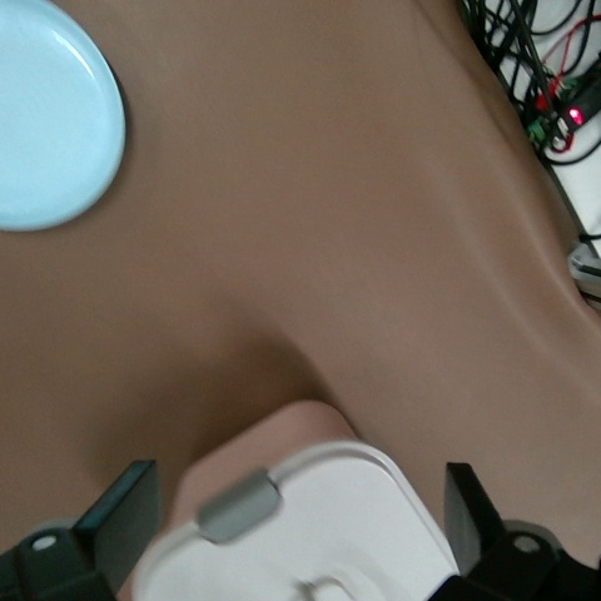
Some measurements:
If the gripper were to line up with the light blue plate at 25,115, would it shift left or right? Left
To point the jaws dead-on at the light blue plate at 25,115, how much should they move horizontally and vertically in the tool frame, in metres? Left 0.246m; up 0.199m
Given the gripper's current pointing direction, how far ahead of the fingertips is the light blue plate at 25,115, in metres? 0.255m
